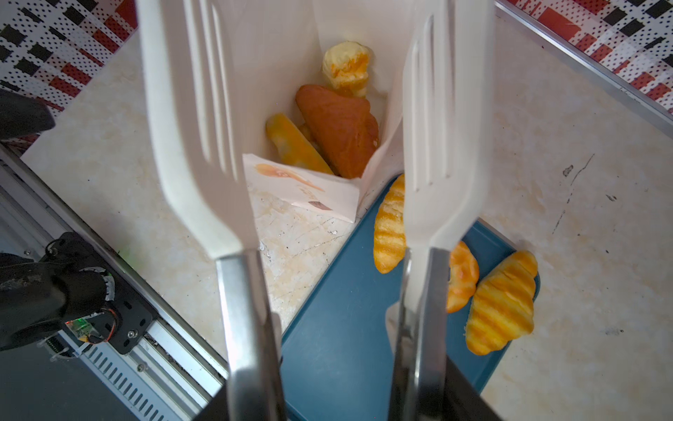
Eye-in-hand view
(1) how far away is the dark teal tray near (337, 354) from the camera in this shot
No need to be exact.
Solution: 0.35 meters
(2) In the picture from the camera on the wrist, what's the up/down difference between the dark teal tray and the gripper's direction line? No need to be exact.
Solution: Down by 0.25 meters
